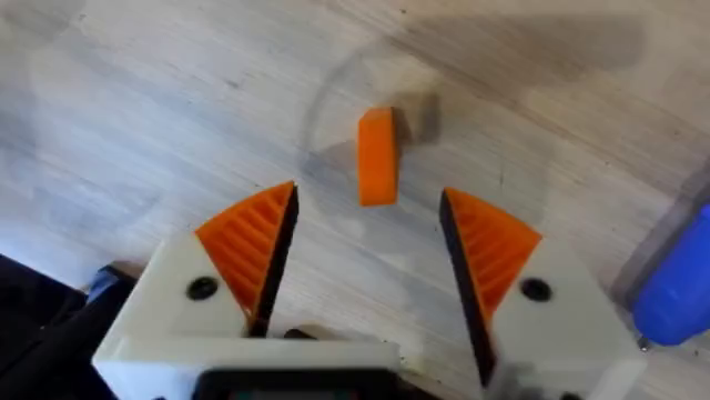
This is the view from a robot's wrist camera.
How much distance separates the camera from the point at x=230, y=176?
about 31.8 cm
distance camera the point at x=625, y=348
about 12.4 cm
Depth check: which is nearer the camera, the point at x=556, y=192 or the point at x=377, y=323?
the point at x=556, y=192
Estimate depth: the point at x=619, y=381.
about 12.2 cm
Tell me the distance from the camera to the point at x=503, y=309.
about 13.7 cm
depth of the point at x=69, y=258
about 35.7 cm
